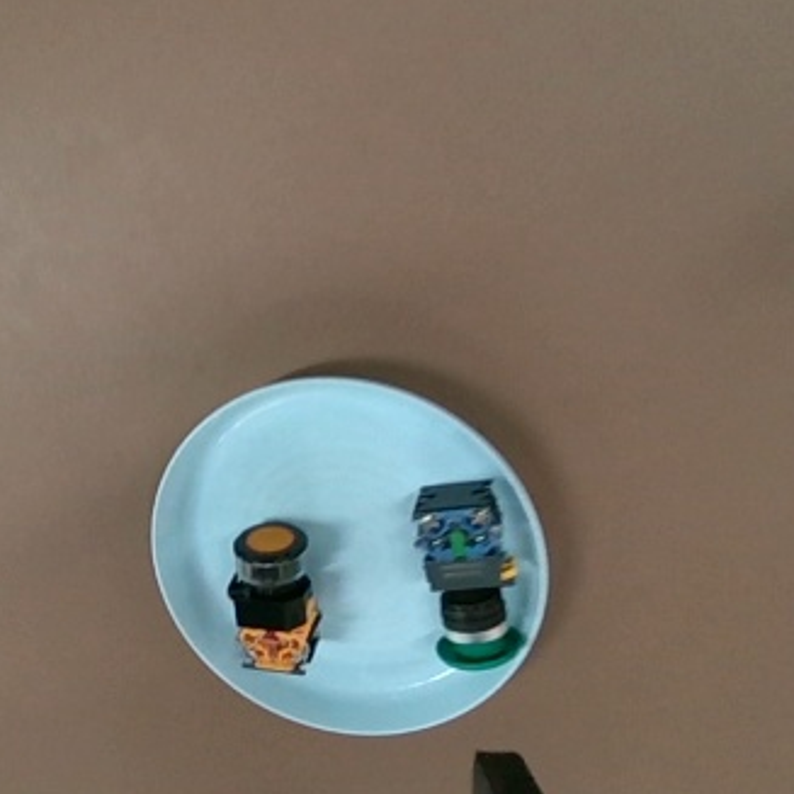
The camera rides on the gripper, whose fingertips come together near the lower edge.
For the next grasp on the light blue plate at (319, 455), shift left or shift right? Right.
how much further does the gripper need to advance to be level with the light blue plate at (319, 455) 276 mm forward.
